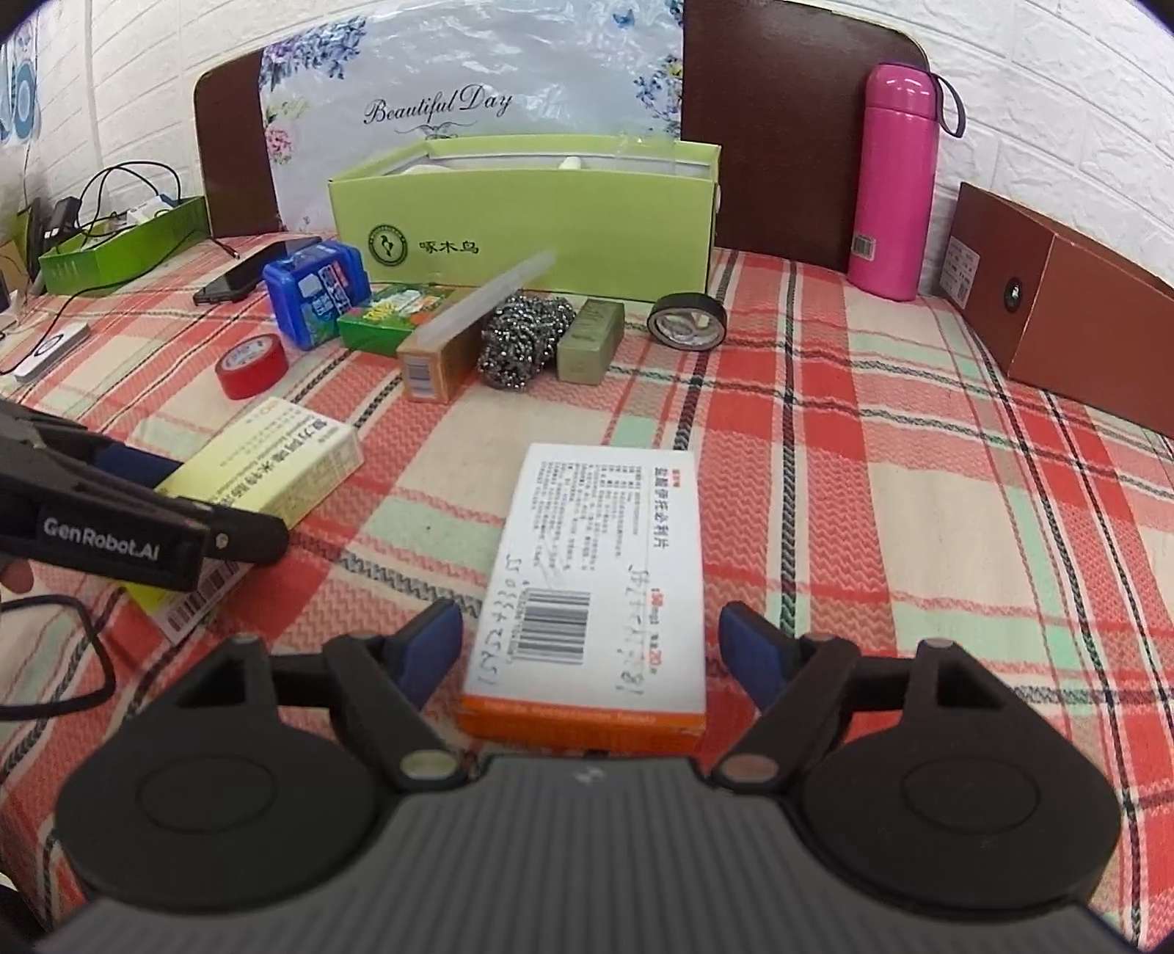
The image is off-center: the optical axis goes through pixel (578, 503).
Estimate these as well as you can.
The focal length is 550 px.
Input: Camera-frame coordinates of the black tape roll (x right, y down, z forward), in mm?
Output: 53, -93, 295
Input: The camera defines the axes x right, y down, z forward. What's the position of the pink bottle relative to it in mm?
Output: 233, -279, 281
